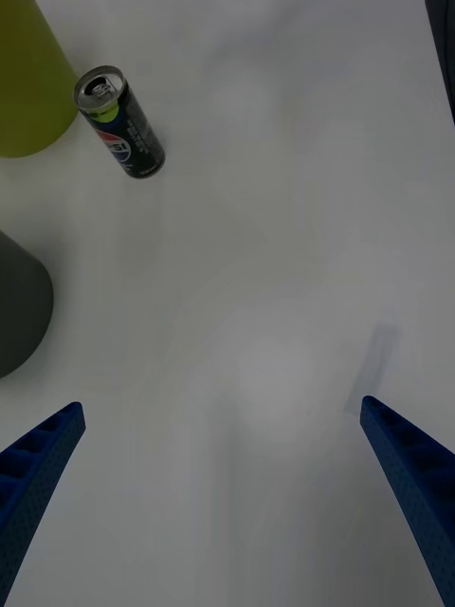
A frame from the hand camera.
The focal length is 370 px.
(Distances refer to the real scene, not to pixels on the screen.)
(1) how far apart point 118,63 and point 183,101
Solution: It's about 13.2cm.
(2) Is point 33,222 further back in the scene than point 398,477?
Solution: yes
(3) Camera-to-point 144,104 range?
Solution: Approximately 48.1cm.
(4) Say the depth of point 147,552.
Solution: Point 147,552 sits about 31.2cm away.
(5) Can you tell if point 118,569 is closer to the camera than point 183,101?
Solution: yes
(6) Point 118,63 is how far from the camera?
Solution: About 51.5cm from the camera.
